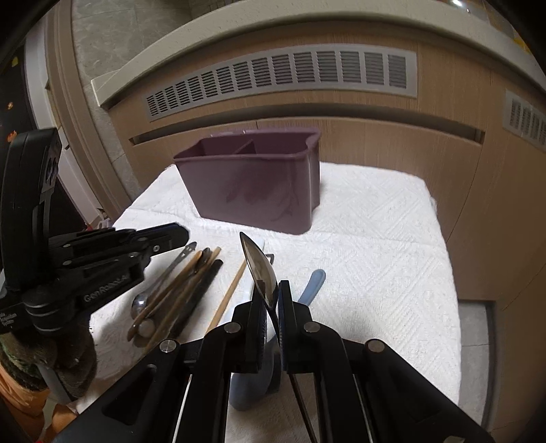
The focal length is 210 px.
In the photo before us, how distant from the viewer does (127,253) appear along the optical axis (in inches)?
4.74

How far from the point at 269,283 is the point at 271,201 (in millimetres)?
134

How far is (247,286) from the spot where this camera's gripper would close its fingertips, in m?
0.095

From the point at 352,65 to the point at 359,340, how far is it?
1.187 ft

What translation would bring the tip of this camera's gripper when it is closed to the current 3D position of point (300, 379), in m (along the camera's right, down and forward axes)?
(0.022, 0.085, 0.011)

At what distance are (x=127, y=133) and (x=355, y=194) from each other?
2.126ft

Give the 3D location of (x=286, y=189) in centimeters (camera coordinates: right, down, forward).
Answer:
(1.5, -4.3, 21.5)

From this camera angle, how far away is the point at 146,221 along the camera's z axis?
13.43 inches

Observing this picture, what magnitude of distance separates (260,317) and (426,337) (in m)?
0.167

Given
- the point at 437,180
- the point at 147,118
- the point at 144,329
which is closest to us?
the point at 144,329

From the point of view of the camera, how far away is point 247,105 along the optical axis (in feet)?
1.115

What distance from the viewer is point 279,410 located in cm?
12.2

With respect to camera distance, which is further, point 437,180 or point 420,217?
point 437,180

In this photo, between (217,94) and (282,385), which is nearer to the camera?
(282,385)

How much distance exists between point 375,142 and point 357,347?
34.6cm

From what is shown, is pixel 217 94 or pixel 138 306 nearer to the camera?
pixel 138 306

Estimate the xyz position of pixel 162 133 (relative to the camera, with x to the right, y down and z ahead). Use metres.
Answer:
(-0.288, -0.258, 0.457)

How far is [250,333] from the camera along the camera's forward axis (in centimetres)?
7.5

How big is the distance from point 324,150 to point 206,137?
0.684ft

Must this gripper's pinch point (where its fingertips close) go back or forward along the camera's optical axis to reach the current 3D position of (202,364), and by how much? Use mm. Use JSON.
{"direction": "back", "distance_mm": 75}

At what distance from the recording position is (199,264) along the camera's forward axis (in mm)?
242

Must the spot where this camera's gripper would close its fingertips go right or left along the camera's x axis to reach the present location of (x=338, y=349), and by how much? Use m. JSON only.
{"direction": "right", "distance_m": 0.022}

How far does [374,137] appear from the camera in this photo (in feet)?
0.994

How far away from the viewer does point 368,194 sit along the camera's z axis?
29.0 centimetres

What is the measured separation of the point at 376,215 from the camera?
0.256 meters

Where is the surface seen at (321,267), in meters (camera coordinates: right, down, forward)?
(0.053, 0.039, 0.217)

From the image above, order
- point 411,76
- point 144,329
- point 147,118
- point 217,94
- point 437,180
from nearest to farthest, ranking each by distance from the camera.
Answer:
1. point 144,329
2. point 411,76
3. point 437,180
4. point 217,94
5. point 147,118
